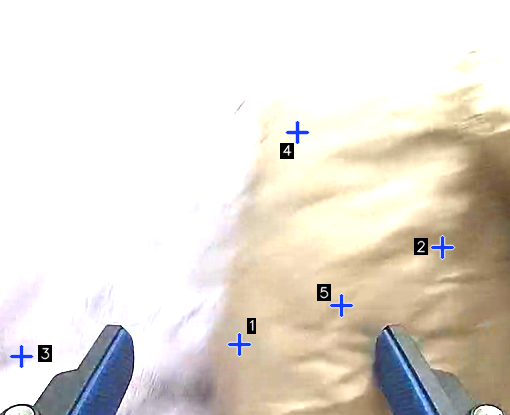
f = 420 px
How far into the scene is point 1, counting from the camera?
~0.122 m
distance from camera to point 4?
~0.158 m
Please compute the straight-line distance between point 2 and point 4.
~0.068 m
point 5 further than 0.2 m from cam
no
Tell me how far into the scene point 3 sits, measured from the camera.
~0.131 m
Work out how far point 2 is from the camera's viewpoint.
~0.124 m
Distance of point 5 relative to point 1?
~0.032 m
